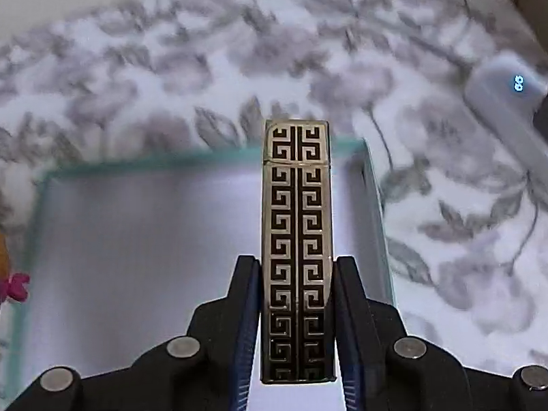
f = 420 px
width (the gold-and-black patterned case): 19 mm
estimated depth of the gold-and-black patterned case: 116 mm
